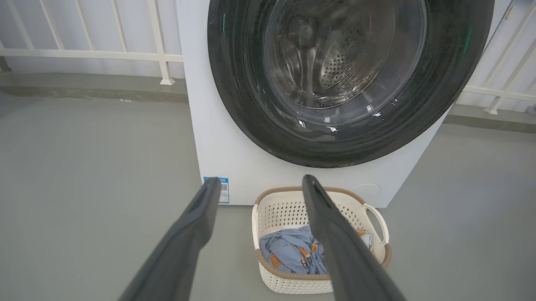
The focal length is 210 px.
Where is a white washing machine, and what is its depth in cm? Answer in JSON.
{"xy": [326, 78], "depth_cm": 44.8}
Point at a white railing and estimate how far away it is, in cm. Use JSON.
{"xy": [60, 52], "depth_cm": 106.5}
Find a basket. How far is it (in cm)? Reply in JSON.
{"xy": [279, 212], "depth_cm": 56.0}
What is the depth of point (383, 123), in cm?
43.5
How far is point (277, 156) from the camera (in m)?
0.469
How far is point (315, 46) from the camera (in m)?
0.410
